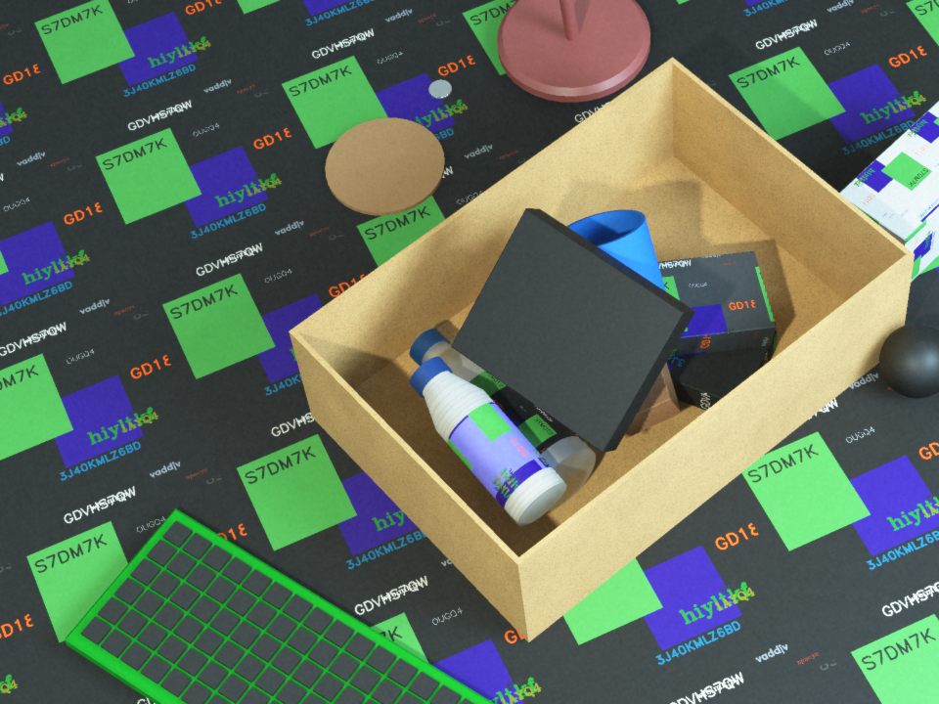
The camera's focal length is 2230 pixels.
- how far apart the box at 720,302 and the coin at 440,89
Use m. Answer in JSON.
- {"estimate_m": 0.4}
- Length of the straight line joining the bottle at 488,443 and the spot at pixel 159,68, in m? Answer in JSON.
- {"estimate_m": 0.5}
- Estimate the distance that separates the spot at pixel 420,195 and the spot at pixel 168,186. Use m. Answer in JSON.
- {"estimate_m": 0.2}
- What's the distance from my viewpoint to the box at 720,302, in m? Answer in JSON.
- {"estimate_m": 1.7}
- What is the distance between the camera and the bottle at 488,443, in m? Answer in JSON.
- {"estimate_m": 1.6}
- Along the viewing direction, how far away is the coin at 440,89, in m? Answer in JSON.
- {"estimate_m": 1.9}
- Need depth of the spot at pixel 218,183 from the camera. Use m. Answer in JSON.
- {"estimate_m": 1.9}
